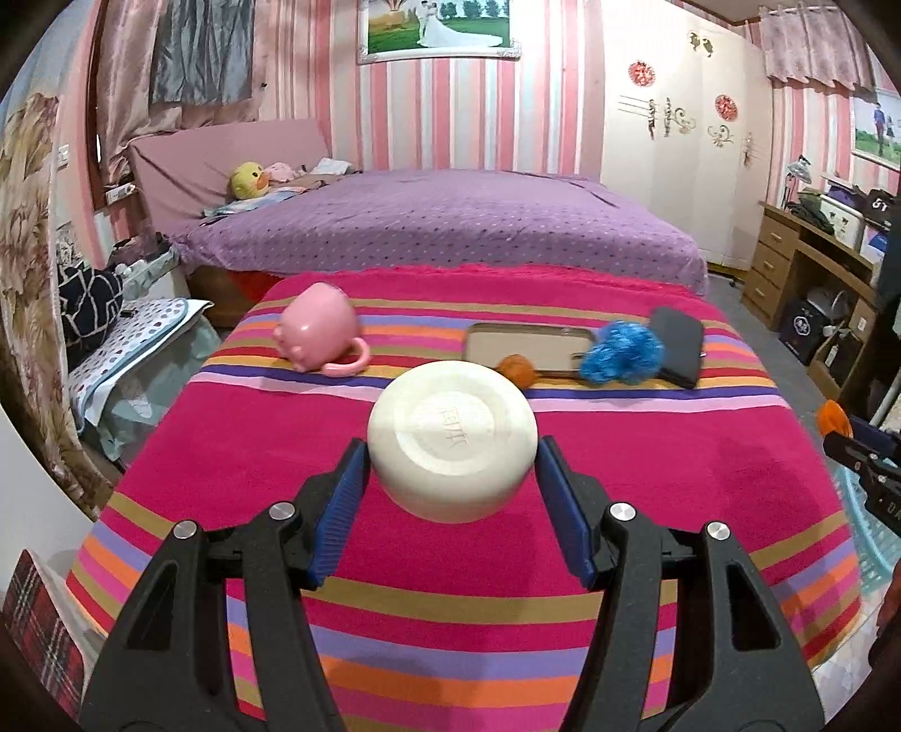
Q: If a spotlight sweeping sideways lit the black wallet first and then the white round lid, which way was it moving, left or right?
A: Left
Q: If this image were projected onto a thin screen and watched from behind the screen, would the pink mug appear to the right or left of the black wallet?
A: Right
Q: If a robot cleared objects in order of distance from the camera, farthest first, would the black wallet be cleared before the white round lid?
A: Yes
